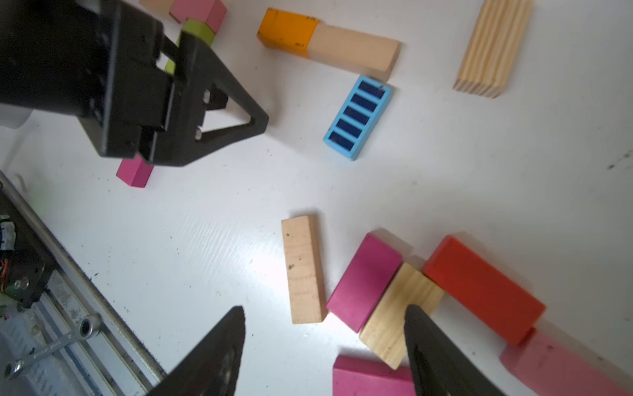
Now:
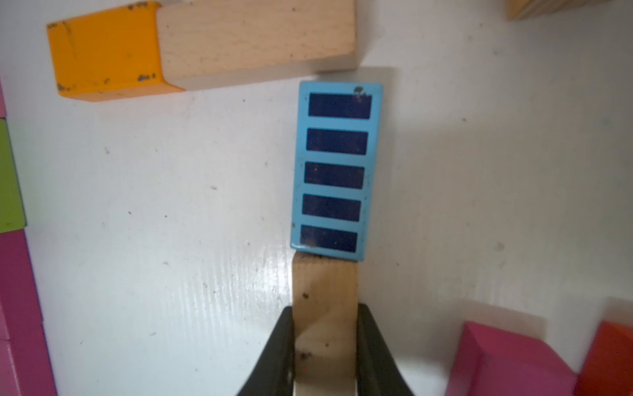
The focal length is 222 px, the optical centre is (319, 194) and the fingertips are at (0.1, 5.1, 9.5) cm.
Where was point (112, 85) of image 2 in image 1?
[282, 41]
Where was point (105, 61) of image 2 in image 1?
[285, 31]
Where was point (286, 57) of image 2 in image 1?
[359, 62]
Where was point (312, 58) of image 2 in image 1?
[369, 66]
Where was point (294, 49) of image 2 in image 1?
[364, 60]
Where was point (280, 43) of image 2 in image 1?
[360, 56]
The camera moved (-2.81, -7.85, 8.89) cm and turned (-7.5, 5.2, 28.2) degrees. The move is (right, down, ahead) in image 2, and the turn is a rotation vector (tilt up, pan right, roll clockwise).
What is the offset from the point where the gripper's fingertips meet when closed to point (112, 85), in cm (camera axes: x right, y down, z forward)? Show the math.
Match in image 1: (282, 41)
Lens distortion: small, but non-square pixels can throw off triangulation
Depth by eye ≈ 9.5 cm
Right of the camera ≈ -8.9 cm
Down from the camera ≈ -4.3 cm
From the fingertips = (right, down, depth) - fingertips = (-8.9, -4.3, 9.5) - (0.1, 5.1, 9.5) = (-9.0, -9.4, 0.0) cm
If I closed now, would that point be between the fingertips? no
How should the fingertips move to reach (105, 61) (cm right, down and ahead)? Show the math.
Match in image 1: (285, 31)
Lens distortion: small, but non-square pixels can throw off triangulation
Depth by eye ≈ 9.5 cm
Right of the camera ≈ -9.2 cm
Down from the camera ≈ -5.3 cm
From the fingertips = (right, down, depth) - fingertips = (-9.2, -5.3, 9.5) - (0.1, 5.1, 9.5) = (-9.3, -10.4, 0.0) cm
If I closed now, would that point be between the fingertips? no
